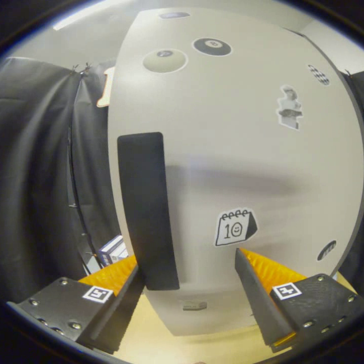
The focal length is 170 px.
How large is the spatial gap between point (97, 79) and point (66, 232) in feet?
3.29

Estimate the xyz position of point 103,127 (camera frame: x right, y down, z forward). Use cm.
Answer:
(-40.3, -31.8, 73.5)

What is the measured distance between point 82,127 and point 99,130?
12.7 centimetres

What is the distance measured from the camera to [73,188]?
0.75 metres

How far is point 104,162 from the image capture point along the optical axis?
2.475 ft

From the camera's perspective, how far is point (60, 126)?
2.087 ft

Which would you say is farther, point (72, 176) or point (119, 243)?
point (72, 176)

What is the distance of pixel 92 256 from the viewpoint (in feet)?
2.72

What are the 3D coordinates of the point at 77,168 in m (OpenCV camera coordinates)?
(-0.561, -0.087, 0.756)

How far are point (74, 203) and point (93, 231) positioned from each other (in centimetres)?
20.0

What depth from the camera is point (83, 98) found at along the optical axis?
28.24 inches

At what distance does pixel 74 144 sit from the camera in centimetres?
74.2

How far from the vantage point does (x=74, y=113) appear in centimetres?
72.0

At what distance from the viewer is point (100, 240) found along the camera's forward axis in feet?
2.64

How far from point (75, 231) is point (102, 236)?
168 millimetres
